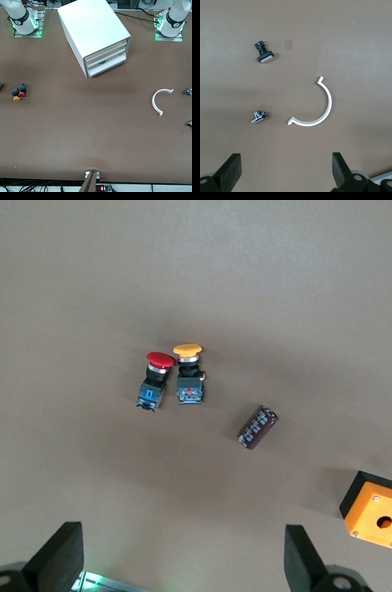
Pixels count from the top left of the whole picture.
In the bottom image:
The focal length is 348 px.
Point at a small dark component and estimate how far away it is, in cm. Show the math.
Position in the image: (258, 426)
Edges: (242, 444), (271, 409)
Apparent size = sqrt((271 - 242)^2 + (444 - 409)^2) = 45 px
True size ≈ 6.4 cm
Depth = focal length * true size / apparent size = 348 * 6.4 / 45 = 49.5 cm
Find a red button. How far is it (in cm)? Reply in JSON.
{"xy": [154, 379], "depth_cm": 47.5}
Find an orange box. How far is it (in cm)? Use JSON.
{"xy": [378, 509], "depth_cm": 48.2}
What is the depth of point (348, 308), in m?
0.452
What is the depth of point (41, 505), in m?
0.607
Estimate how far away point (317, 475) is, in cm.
54.1
